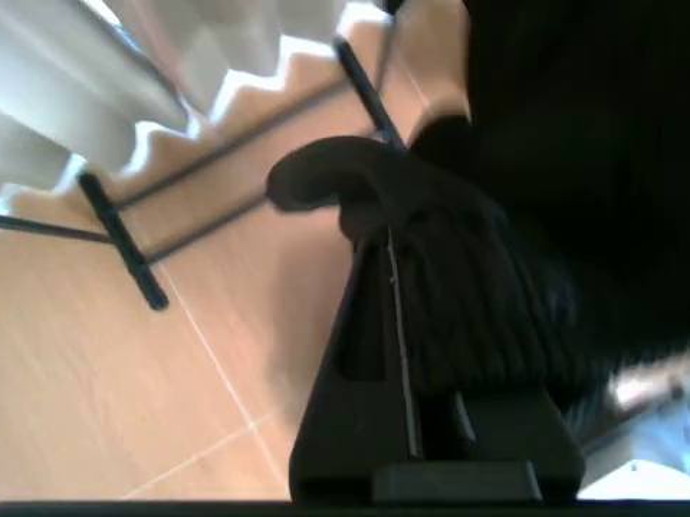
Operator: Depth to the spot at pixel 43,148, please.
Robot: 3.5 feet
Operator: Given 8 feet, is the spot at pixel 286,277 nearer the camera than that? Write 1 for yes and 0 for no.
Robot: 1
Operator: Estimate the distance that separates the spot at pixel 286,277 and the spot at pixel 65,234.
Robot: 1.6 feet
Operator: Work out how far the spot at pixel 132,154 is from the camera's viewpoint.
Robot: 4.1 feet
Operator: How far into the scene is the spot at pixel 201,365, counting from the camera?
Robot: 4.0 feet
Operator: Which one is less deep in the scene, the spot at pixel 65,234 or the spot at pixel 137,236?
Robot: The spot at pixel 65,234
